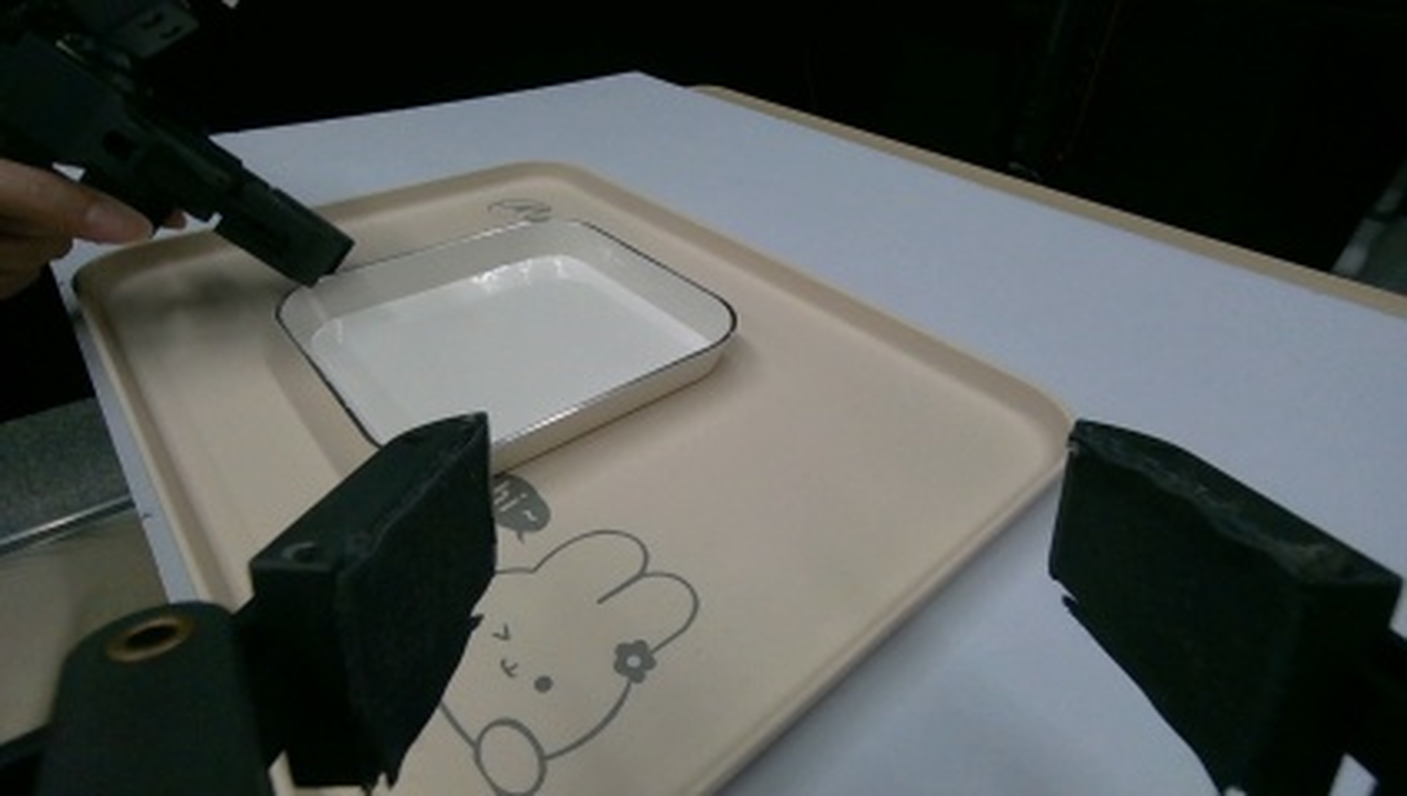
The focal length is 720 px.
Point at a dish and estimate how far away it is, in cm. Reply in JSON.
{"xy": [499, 333], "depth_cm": 31.9}
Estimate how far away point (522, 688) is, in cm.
18.3
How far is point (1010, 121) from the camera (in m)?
1.751
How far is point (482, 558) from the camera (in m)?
0.091
